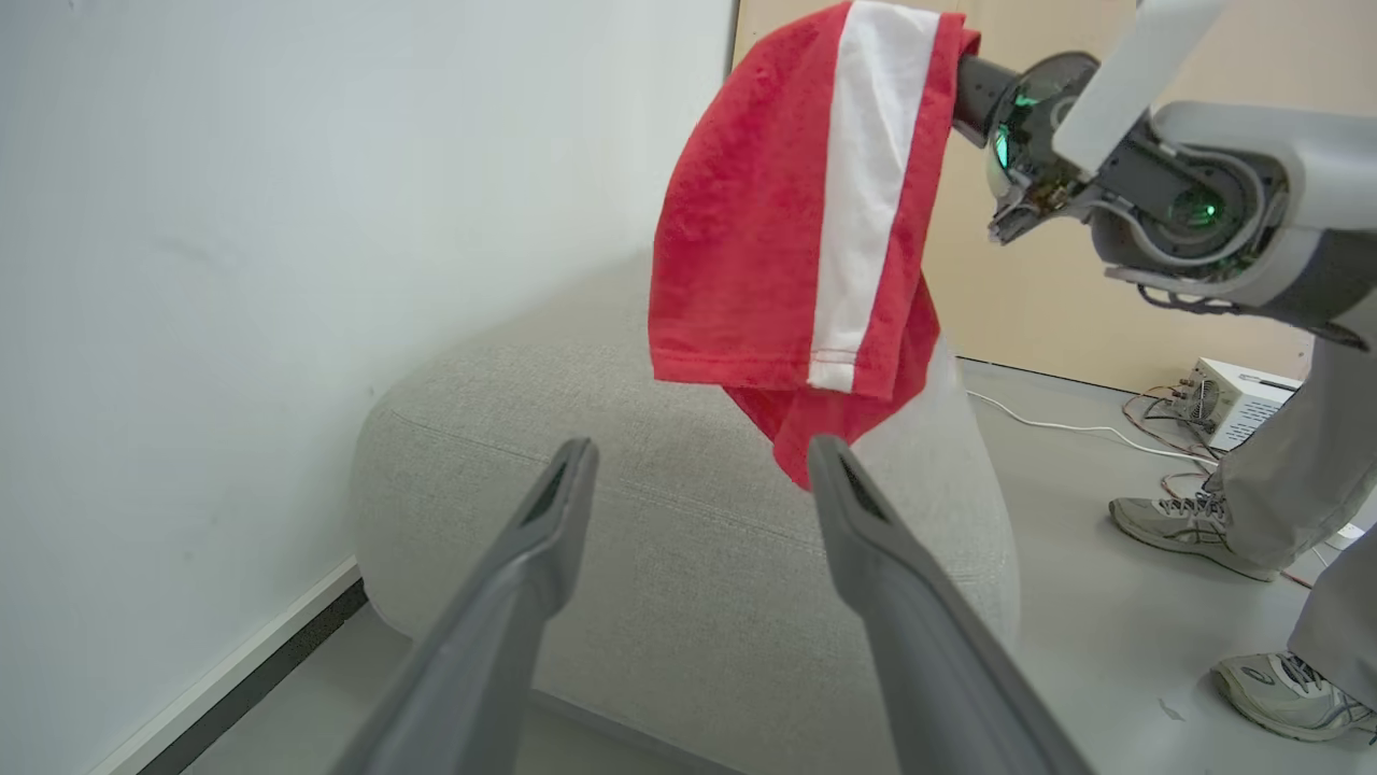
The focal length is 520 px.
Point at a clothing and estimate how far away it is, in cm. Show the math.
Location: (791, 305)
Endpoints: (661, 220), (921, 254)
Apparent span = √((921 − 661)² + (254 − 220)²) = 262 px
Real span ≈ 12.1 cm
Distance from the camera = focal length × real span ÷ apparent span = 520 × 12.1 ÷ 262 = 24.0 cm
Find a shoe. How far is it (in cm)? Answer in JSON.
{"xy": [1178, 523], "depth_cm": 88.2}
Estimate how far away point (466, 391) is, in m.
0.446
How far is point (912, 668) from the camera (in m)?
0.063
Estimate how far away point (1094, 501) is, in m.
1.012
